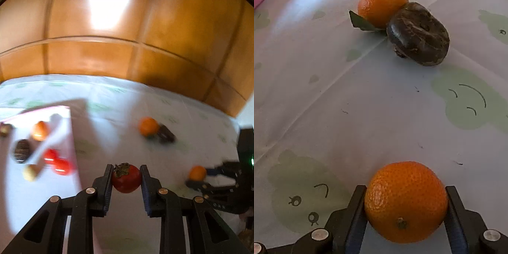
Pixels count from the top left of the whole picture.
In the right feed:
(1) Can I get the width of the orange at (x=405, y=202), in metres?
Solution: 0.038m
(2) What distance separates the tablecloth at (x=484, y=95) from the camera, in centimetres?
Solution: 15.4cm
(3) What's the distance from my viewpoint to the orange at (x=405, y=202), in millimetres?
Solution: 91mm
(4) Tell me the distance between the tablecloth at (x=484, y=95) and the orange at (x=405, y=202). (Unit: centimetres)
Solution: 10.1cm
